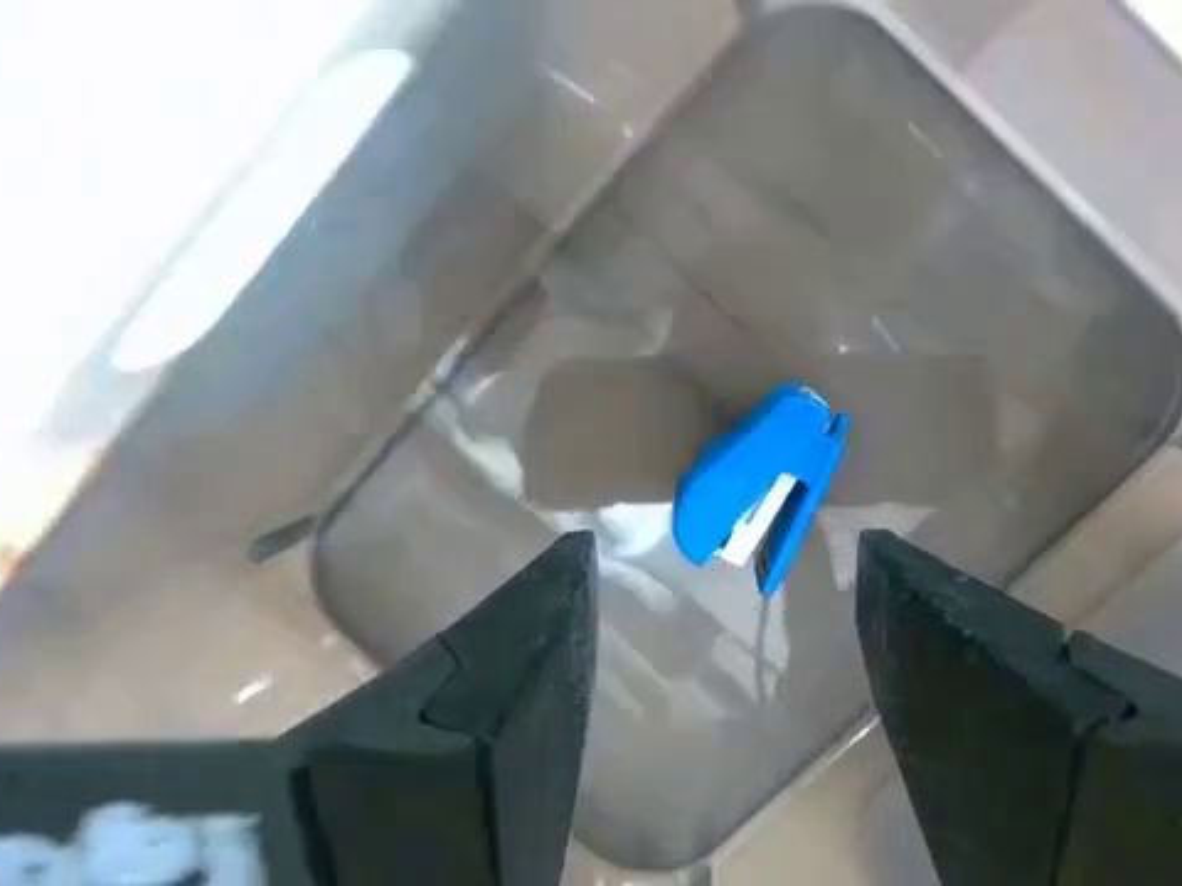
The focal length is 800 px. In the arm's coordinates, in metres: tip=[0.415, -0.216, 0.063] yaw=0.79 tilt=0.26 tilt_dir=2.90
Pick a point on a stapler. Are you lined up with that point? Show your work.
Stapler: pixel (752, 490)
Going straight down, the gripper lands at: (755, 505)
Error right in the picture ≈ -0.001 m
Error up in the picture ≈ 0.003 m
Picture right, in the arm's axes = (cos(yaw), sin(yaw)) = (cos(0.79), sin(0.79)) = (0.704, 0.710)
Picture up, in the arm's axes = (-sin(yaw), cos(yaw)) = (-0.710, 0.704)
Move = error right · picture right + error up · picture up = -0.001 · (0.704, 0.710) + 0.003 · (-0.710, 0.704) = (-0.003, 0.001) m
New position = tip + move = (0.415, -0.216) + (-0.003, 0.001) = (0.412, -0.215) m
Distance to move = √((-0.003)² + 0.001²) = 0.003 m
Lined up (within 0.02 m)? 0.003 < 0.02, so yes
